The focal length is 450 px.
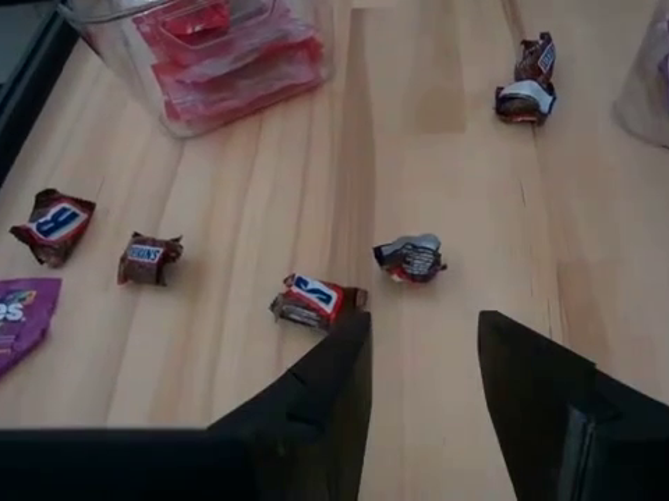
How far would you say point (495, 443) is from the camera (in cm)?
21.8

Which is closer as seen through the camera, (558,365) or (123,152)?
(558,365)

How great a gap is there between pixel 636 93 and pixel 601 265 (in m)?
0.152

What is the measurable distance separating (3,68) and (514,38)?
2.062 metres

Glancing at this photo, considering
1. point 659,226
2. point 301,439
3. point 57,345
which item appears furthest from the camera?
point 57,345

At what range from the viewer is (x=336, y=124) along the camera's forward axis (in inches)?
13.28

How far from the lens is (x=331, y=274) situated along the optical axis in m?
0.278

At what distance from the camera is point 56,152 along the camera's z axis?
1.187 ft

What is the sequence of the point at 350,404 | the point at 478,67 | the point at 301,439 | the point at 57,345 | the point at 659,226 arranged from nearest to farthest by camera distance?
the point at 301,439
the point at 350,404
the point at 659,226
the point at 57,345
the point at 478,67

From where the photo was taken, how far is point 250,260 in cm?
29.1

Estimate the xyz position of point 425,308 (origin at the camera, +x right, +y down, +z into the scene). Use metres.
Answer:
(0.053, 0.034, 0.258)

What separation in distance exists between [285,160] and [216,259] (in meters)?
0.086

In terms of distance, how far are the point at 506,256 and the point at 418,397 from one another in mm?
100

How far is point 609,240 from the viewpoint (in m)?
0.261

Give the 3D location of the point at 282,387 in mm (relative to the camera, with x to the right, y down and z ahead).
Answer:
(-8, 21, 70)

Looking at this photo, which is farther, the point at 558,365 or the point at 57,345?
the point at 57,345

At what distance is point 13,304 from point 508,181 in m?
0.319

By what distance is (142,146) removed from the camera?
35.2cm

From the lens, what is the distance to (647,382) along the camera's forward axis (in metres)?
0.220

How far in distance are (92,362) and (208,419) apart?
0.265ft

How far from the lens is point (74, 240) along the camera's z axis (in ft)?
1.026

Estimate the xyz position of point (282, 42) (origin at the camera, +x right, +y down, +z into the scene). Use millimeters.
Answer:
(-38, -156, 343)

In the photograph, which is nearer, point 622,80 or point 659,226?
point 659,226
